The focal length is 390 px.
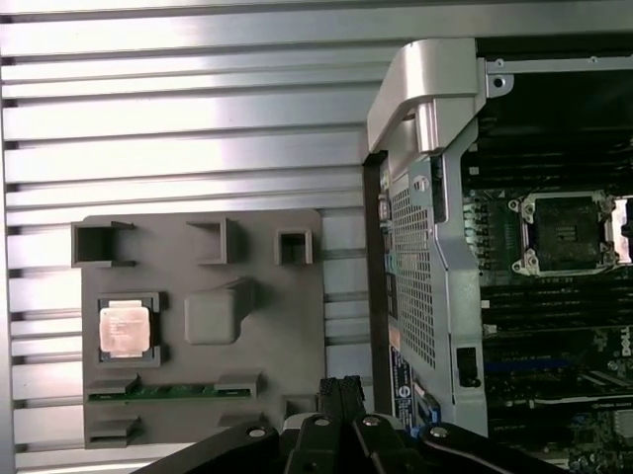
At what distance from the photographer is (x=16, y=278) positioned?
0.359 meters

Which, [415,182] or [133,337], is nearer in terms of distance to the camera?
[415,182]

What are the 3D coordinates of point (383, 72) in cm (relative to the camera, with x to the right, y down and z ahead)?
(6.4, -16.1, 37.0)

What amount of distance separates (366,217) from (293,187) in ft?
0.244

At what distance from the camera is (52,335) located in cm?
35.8

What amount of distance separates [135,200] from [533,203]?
0.363 meters

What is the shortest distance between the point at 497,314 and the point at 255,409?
0.233 metres

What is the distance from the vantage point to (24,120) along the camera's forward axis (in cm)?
36.3

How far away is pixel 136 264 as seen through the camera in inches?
13.99

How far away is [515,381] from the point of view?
0.306 metres

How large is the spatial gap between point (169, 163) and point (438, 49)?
259mm

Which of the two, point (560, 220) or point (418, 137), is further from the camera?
point (560, 220)

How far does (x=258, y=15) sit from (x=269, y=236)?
8.32 inches

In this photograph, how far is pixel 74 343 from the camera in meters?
0.358

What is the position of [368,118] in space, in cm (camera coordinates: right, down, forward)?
(4.1, -9.8, 30.6)

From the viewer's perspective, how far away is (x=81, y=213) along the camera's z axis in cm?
36.2

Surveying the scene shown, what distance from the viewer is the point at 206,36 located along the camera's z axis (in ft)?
1.205

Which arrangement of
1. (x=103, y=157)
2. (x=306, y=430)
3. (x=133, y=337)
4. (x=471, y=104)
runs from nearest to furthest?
(x=306, y=430) → (x=471, y=104) → (x=133, y=337) → (x=103, y=157)

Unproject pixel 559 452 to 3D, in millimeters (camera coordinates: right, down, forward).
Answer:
(215, 186, 341)

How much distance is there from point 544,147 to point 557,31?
0.402 ft

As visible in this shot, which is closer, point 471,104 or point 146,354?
point 471,104

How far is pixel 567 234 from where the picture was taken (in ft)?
1.145

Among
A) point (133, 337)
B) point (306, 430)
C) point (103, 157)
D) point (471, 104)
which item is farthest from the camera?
point (103, 157)
